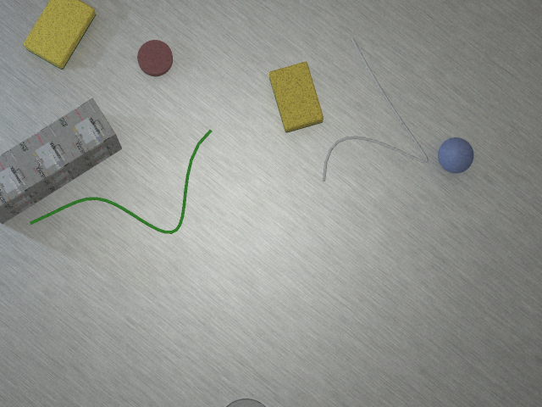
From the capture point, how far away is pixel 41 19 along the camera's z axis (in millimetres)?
2904

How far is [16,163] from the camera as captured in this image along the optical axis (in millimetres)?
2769

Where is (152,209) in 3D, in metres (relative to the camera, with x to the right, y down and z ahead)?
(-0.187, 0.010, 2.902)

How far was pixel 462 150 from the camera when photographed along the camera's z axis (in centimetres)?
286.2

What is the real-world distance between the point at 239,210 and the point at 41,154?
1.103ft

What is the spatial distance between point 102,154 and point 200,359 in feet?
1.161

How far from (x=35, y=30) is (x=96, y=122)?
0.222 metres

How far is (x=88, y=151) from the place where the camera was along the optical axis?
277.4 centimetres

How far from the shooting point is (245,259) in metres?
2.893

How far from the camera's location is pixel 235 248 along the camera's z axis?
2895 mm

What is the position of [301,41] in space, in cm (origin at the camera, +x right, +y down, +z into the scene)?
(4.8, -25.9, 294.0)

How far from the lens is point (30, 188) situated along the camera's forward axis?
277.1 centimetres

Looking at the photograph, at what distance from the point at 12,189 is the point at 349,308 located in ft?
1.833

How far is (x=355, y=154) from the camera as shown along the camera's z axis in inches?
114.82
